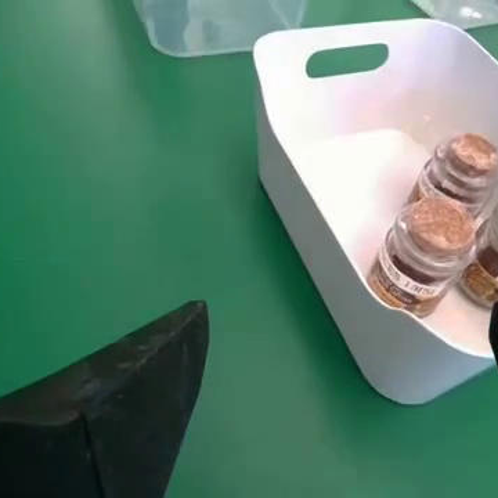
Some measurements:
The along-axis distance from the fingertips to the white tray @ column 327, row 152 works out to 8.4 in.
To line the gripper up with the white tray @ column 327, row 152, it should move 0.1 in left and 0.4 in up.
